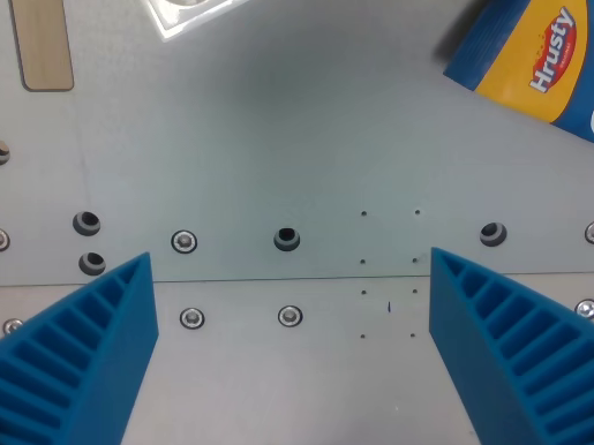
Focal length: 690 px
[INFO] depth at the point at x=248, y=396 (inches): 20.4
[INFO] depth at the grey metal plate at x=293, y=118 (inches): 17.3
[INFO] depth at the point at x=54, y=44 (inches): 16.4
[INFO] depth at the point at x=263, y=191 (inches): 18.0
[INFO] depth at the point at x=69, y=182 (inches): 17.7
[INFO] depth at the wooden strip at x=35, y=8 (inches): 16.1
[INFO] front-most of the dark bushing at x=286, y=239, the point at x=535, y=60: point at x=535, y=60
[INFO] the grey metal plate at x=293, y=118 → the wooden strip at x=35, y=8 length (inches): 6.5
